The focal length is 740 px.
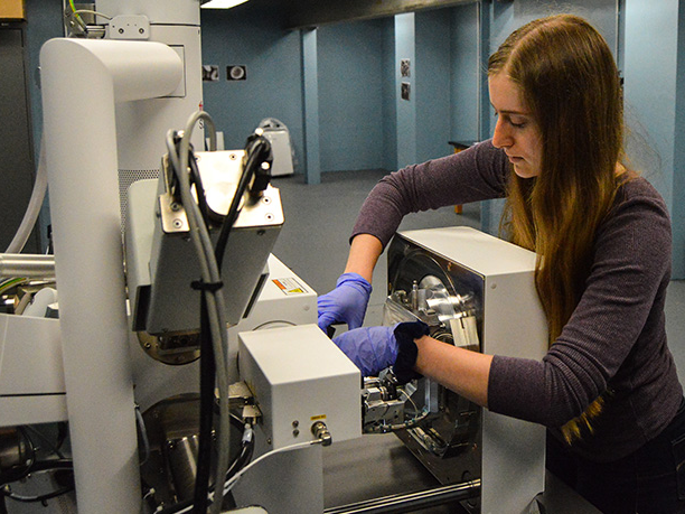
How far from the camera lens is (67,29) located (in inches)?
59.8

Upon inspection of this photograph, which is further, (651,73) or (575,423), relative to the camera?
(651,73)

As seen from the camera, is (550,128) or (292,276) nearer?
(550,128)

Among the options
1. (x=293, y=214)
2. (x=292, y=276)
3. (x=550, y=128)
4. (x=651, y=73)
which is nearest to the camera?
(x=550, y=128)

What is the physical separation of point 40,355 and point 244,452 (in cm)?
30

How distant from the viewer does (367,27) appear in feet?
30.8

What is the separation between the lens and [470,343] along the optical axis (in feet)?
4.56

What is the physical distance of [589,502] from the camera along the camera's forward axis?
1.49 metres

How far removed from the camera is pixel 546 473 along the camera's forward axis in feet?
5.37

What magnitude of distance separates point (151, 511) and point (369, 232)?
2.42 feet

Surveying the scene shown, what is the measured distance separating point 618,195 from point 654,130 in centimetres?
357

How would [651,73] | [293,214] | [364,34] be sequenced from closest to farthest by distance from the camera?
[651,73], [293,214], [364,34]

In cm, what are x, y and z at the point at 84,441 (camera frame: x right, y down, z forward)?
(-31, 22, 91)

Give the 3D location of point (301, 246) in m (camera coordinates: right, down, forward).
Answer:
(-0.30, -0.07, 5.47)

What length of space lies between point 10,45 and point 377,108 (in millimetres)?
5387

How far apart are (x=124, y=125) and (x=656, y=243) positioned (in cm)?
94

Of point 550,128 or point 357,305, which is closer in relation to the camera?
point 550,128

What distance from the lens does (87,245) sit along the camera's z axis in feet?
2.86

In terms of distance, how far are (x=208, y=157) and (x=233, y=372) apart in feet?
1.90

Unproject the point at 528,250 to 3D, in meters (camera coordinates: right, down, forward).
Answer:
(0.38, -0.01, 1.50)

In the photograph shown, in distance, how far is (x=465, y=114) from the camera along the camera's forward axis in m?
7.76

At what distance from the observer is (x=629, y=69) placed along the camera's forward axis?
4.46 meters

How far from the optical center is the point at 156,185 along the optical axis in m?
0.95
